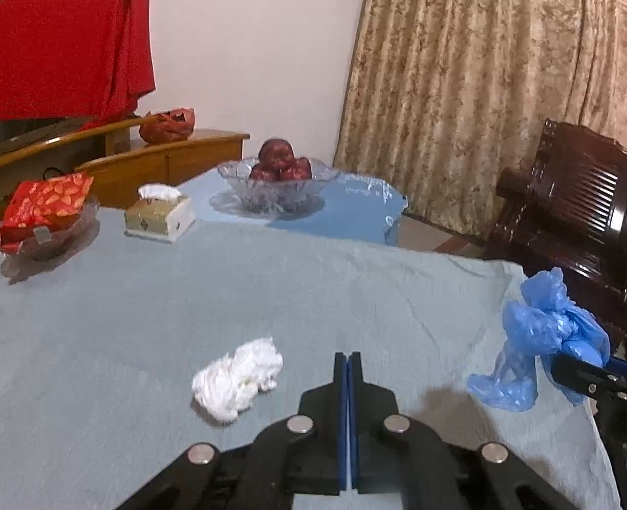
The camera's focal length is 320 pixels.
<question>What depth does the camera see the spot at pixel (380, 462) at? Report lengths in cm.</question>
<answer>6.7 centimetres</answer>
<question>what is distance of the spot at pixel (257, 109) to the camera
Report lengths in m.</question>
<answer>1.871 metres</answer>
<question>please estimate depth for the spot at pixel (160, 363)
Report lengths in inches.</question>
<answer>11.1 inches</answer>
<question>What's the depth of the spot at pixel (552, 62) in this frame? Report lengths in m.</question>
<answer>1.242 metres</answer>
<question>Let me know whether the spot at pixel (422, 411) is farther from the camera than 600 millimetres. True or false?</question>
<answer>False</answer>
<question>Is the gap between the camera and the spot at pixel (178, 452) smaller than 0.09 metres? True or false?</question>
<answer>False</answer>
